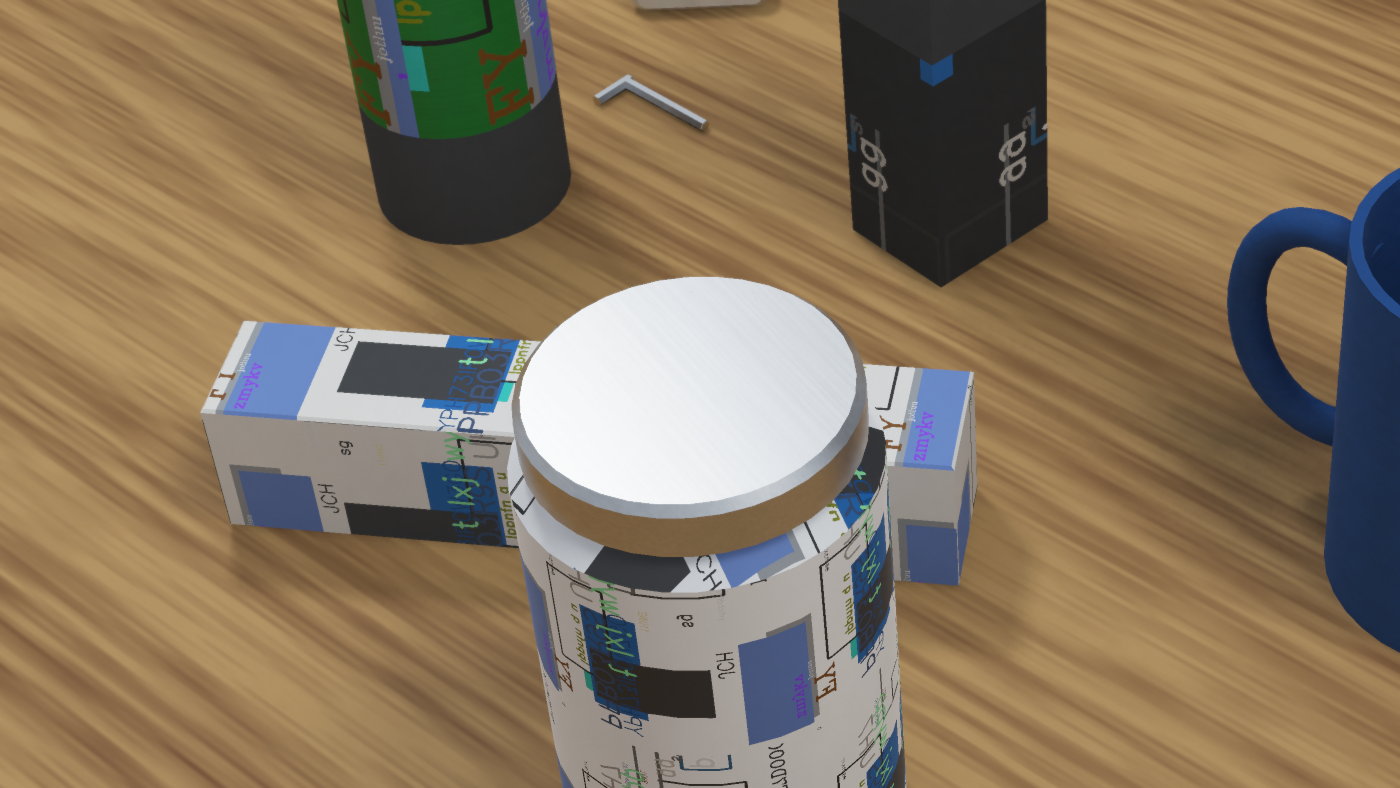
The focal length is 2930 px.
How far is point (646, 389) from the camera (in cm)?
61.1
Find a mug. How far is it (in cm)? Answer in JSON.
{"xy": [1360, 389], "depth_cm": 69.1}
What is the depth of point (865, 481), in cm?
61.1
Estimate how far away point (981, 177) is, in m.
0.83
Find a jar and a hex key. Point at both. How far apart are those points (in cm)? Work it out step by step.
Jar: pixel (708, 543), depth ≈ 59.0 cm
Hex key: pixel (652, 99), depth ≈ 92.1 cm
Difference across the image ≈ 12.4 cm
Depth difference = 92.1 - 59.0 = 33.1 cm
Total distance = √(difference across the image² + depth difference²) = √(12.4² + 33.1²) = 35.3 cm
